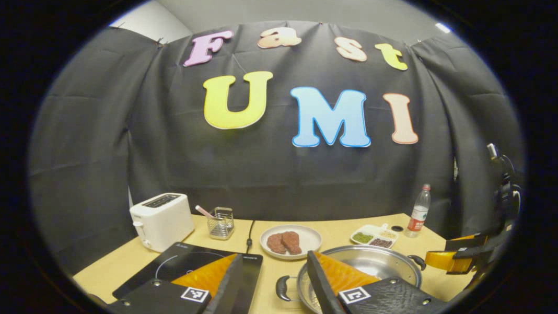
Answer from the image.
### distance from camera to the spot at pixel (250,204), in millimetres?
751 mm

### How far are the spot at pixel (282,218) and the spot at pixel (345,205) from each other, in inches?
12.3 in

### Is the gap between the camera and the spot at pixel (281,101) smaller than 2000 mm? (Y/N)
Y

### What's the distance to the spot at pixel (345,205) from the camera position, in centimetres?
72.9 cm

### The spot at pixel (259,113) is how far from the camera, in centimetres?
73.8 cm

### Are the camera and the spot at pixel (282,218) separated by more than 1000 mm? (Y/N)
N

